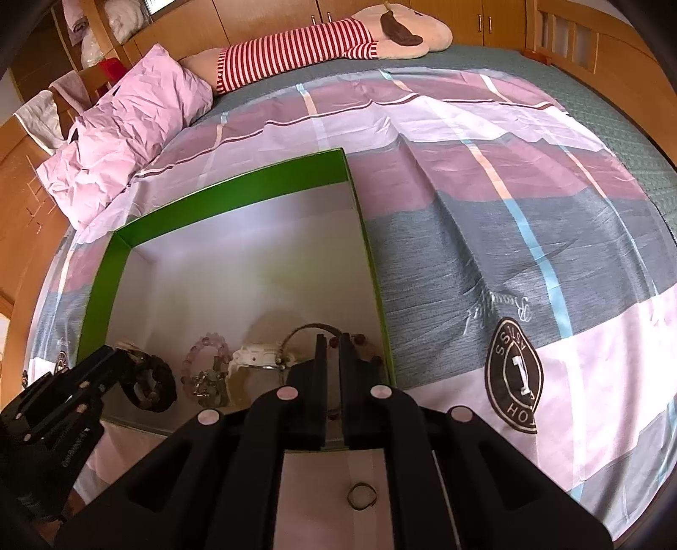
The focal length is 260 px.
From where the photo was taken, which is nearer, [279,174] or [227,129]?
[279,174]

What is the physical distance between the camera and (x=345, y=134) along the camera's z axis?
340 mm

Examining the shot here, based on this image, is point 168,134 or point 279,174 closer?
point 279,174

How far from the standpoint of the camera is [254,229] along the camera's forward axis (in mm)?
259

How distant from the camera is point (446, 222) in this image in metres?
0.21

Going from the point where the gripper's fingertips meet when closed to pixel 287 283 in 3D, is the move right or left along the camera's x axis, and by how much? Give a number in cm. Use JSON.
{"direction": "left", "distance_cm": 4.2}

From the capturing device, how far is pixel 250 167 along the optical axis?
1.119ft

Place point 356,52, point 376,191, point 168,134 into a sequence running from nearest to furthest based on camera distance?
point 376,191 → point 168,134 → point 356,52

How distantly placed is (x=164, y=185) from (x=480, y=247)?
19.96 inches

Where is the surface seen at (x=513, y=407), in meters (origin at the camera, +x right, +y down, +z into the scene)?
(0.116, 0.085, 0.123)

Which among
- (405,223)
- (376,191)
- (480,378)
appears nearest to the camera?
(480,378)

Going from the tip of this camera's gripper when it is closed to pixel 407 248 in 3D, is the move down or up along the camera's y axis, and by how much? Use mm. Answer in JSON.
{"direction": "up", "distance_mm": 60}

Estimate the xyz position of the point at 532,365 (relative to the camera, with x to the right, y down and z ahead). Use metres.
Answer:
(0.149, 0.067, 0.144)

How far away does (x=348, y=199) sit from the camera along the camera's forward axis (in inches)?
9.41

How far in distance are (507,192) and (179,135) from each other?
2.334 feet

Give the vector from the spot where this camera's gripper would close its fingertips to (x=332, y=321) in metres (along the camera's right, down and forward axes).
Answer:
(-0.002, -0.002, 0.069)

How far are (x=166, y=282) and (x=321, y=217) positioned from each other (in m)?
0.19

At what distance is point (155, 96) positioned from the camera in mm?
440

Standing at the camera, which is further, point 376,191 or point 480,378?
point 376,191

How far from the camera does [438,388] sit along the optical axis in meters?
0.16

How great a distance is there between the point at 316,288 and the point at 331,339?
0.162ft

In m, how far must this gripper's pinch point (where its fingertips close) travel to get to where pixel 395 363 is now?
0.07

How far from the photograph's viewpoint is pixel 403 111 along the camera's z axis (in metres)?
0.35

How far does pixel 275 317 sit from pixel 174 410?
13.2 centimetres

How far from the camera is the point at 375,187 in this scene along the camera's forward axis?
26.6 centimetres

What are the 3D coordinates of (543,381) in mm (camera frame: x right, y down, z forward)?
(157, 79, 136)

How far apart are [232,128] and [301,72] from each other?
386 mm
